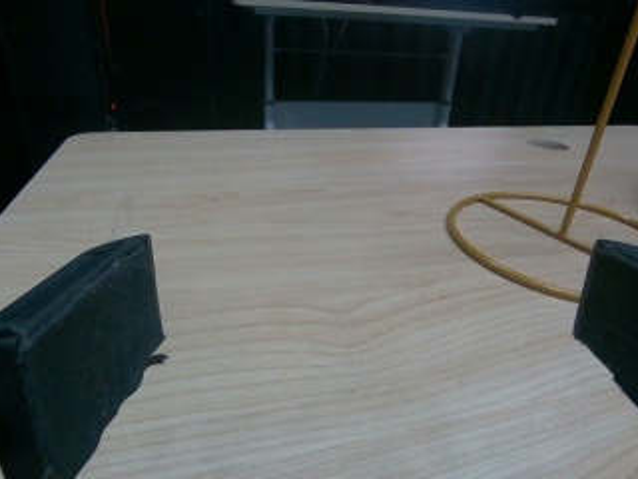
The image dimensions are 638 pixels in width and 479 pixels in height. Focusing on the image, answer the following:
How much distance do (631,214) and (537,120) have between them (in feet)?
7.516

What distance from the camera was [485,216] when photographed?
0.334m

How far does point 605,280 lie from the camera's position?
8.2 centimetres

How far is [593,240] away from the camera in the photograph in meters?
0.307

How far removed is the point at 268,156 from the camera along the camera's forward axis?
17.28 inches

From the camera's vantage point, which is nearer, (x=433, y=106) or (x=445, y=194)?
(x=445, y=194)

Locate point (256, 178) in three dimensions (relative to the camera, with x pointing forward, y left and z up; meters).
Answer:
(0.387, 0.056, 0.054)

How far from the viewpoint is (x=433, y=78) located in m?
1.928

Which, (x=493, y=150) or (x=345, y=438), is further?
(x=493, y=150)

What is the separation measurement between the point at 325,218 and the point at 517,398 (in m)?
0.182

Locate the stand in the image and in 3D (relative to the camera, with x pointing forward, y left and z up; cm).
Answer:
(599, 136), at (26.7, -17.6, 6.5)

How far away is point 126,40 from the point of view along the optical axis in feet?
5.134

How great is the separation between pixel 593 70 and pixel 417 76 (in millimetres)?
737

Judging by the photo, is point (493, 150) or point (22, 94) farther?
point (22, 94)

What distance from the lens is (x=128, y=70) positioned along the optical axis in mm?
1608

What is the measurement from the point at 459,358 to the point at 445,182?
23.4 cm

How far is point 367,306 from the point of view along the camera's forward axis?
0.229 m

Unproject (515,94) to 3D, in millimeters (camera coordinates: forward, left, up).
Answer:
(2279, -1049, 772)
